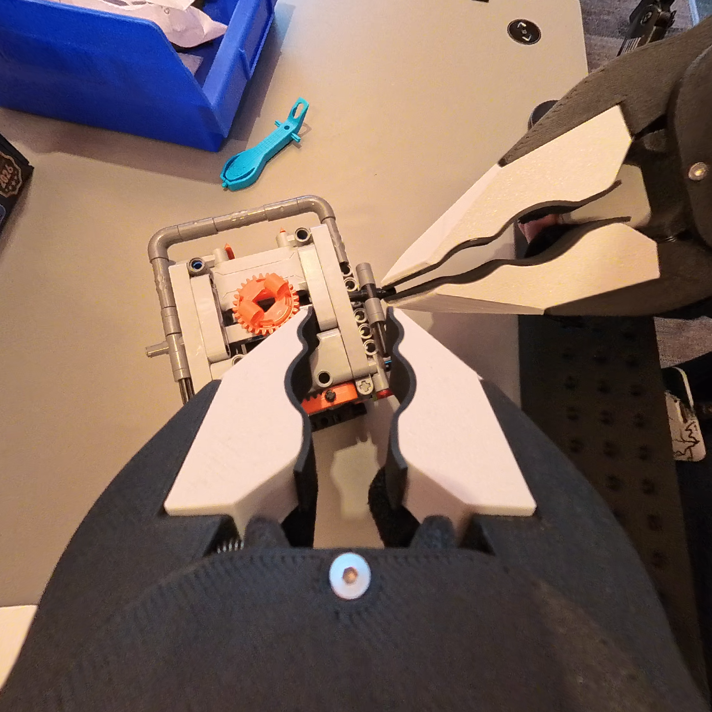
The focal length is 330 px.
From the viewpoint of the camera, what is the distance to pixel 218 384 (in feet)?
0.300

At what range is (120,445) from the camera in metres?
0.225

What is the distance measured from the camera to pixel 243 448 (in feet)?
0.242

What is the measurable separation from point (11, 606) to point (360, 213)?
13.82 inches

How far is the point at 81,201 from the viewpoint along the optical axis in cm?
26.1

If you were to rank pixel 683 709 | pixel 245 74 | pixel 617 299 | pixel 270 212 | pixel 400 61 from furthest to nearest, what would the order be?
1. pixel 400 61
2. pixel 245 74
3. pixel 270 212
4. pixel 617 299
5. pixel 683 709

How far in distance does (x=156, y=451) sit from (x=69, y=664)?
3.5 cm

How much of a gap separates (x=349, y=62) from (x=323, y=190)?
147 millimetres

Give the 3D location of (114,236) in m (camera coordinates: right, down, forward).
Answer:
(-0.191, -0.096, 0.257)

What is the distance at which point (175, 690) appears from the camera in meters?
0.040

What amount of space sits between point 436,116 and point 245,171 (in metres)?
0.184

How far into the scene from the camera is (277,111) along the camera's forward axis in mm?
292

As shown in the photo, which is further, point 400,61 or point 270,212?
point 400,61

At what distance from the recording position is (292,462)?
71mm

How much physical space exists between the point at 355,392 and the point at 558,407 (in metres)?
0.168

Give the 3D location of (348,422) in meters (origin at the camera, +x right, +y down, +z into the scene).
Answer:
(-0.006, 0.047, 0.239)

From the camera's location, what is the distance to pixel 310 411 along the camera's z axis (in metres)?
0.140

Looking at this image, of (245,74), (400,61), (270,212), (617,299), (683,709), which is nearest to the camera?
(683,709)

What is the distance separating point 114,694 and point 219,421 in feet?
0.155

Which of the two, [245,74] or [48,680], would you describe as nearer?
[48,680]

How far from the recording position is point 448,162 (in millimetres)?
292

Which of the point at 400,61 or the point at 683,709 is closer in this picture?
the point at 683,709

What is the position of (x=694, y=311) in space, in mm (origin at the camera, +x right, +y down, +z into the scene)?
(228, -31, 224)
